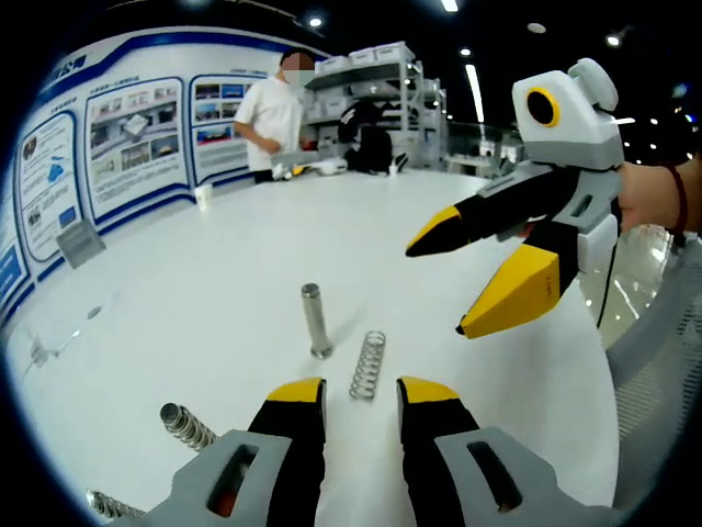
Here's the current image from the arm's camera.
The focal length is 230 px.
Q: does pixel (488, 311) exceed 10 centimeters in distance from the camera
A) No B) Yes
A: A) No
Q: What's the range from the camera to pixel (241, 228)?
A) 43.2 centimeters B) 19.4 centimeters C) 29.0 centimeters D) 64.4 centimeters
A: A) 43.2 centimeters
Q: Okay, pixel (374, 262) versus pixel (350, 379): which one's closer to the camera?
A) pixel (350, 379) B) pixel (374, 262)
A: A) pixel (350, 379)
Q: Which one is farther, camera-wise: pixel (434, 167) or pixel (291, 446)?
A) pixel (291, 446) B) pixel (434, 167)
A: B) pixel (434, 167)
Q: Estimate the distance from the camera to pixel (451, 114).
A) 182.1 centimeters B) 372.0 centimeters
A: B) 372.0 centimeters
Q: Report the point-to-point distance between pixel (451, 114) and pixel (350, 379).
A) 1273.9 centimeters B) 520.1 centimeters C) 1993.7 centimeters D) 813.9 centimeters
A: B) 520.1 centimeters
